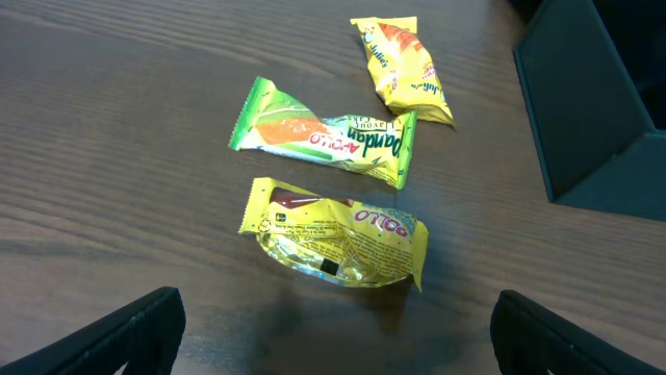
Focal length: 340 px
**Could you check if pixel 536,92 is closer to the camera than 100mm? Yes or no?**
no

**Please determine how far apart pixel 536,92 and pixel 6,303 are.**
383mm

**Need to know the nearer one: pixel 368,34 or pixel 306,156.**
pixel 306,156

